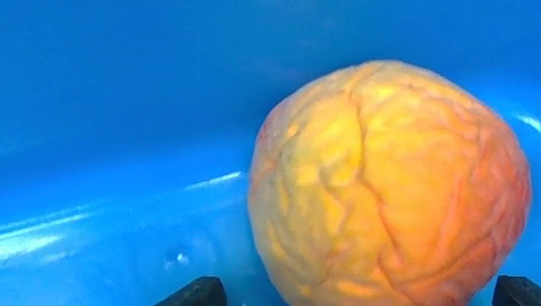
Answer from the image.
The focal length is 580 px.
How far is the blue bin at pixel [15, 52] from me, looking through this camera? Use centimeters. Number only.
10.9
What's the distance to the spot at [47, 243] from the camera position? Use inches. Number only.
6.2
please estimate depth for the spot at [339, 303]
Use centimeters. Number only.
11.0
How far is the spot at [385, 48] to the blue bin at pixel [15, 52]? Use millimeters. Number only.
75
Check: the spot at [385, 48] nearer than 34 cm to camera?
Yes.
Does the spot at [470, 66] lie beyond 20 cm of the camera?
No.
